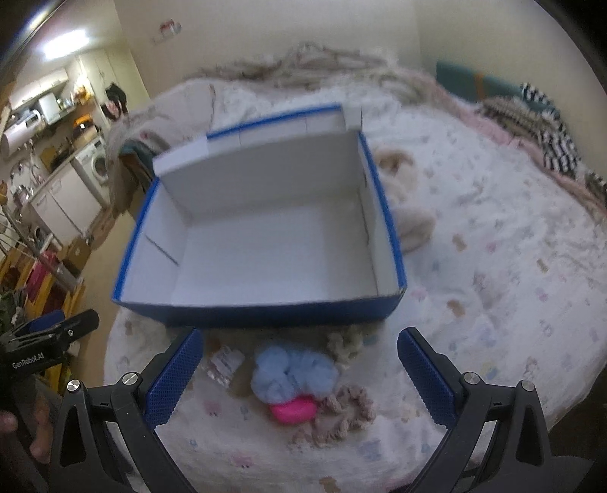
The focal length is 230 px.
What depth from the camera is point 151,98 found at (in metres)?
1.200

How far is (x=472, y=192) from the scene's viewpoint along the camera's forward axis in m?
0.370

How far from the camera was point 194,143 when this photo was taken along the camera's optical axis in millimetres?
447

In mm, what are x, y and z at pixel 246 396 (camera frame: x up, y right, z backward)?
(-161, -67, -244)

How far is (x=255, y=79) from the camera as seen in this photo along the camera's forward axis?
117.4 centimetres

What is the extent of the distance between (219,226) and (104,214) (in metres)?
2.723

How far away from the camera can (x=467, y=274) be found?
0.276 meters

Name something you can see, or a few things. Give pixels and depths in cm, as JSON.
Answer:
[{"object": "small patterned packet", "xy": [224, 364], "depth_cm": 26.1}]

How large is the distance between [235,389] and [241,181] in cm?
30.9

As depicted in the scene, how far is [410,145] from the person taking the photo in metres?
0.544

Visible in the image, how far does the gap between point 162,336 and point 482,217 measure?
23.22 inches

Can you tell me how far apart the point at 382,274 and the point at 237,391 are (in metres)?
0.224

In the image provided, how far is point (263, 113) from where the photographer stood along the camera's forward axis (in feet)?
2.890

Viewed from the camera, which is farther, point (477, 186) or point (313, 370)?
point (477, 186)

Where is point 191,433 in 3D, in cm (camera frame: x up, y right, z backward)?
(-21.5, -13.9, -21.3)

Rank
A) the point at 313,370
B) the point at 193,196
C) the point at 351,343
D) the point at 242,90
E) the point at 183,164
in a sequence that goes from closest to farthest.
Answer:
1. the point at 313,370
2. the point at 351,343
3. the point at 183,164
4. the point at 193,196
5. the point at 242,90

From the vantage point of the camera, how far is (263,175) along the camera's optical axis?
34.7 cm
